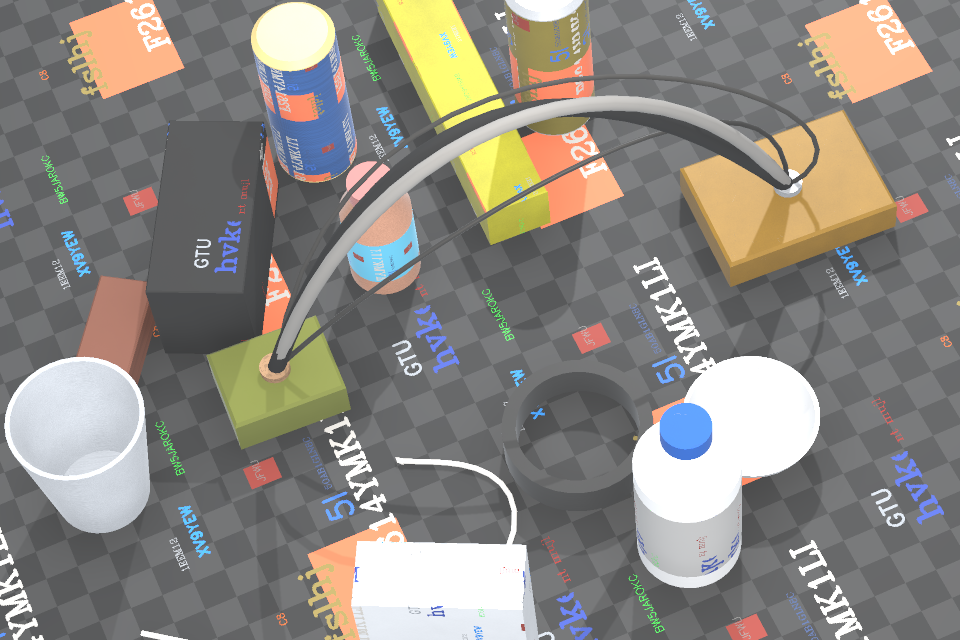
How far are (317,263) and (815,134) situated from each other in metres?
0.364

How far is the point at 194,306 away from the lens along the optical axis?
1.843m

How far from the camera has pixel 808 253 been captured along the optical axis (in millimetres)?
1891

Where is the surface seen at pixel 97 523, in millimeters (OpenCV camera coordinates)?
(-234, 124, 1817)

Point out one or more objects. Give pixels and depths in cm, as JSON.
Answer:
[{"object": "block", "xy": [119, 325], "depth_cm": 187.8}, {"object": "box", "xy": [212, 235], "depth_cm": 184.9}]

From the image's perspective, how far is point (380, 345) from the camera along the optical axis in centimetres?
188.8

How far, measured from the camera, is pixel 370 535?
5.968 ft

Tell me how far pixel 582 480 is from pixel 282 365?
0.199m

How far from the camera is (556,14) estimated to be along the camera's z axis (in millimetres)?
1848

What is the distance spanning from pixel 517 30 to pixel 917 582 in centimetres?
42.5

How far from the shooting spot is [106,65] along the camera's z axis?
2.018 m

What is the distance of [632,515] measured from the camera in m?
1.813

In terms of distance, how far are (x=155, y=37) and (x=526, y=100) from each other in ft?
0.897

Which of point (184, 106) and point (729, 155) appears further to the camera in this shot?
point (184, 106)

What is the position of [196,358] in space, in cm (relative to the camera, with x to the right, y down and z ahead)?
(-18.1, 2.5, 189.3)

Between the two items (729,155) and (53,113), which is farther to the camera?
(53,113)

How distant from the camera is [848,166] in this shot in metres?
1.899

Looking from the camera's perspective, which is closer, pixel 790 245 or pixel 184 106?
pixel 790 245
